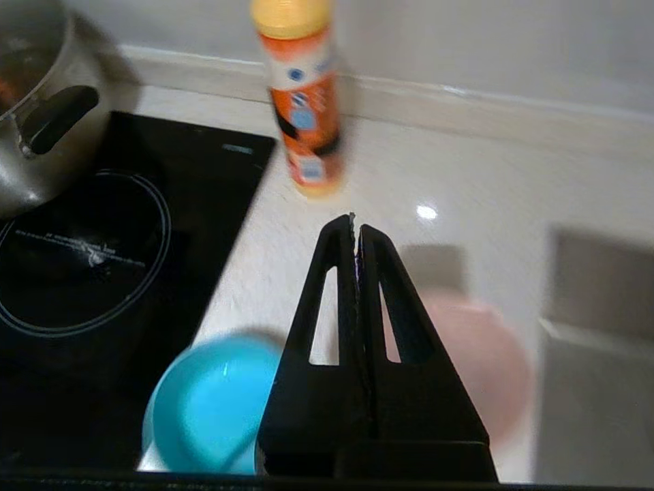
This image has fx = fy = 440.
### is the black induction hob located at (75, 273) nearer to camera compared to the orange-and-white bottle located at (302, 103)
No.

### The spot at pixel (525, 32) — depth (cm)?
41.1cm.

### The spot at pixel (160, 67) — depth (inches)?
20.9in.

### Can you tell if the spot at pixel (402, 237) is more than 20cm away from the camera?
Yes.

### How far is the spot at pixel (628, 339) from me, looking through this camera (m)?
0.364m.

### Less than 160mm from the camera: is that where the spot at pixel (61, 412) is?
No.

